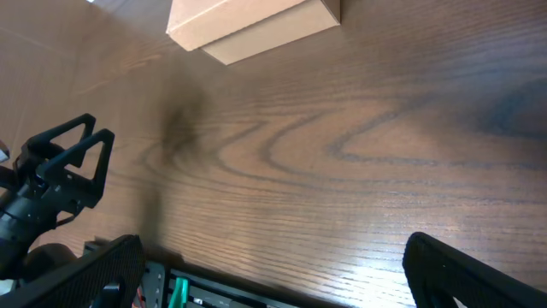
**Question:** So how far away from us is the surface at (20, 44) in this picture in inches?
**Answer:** about 31.2 inches

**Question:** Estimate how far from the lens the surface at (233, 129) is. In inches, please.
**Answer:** about 15.8 inches

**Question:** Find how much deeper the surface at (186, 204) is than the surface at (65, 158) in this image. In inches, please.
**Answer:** about 5.6 inches

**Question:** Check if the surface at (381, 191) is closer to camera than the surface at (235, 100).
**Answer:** yes

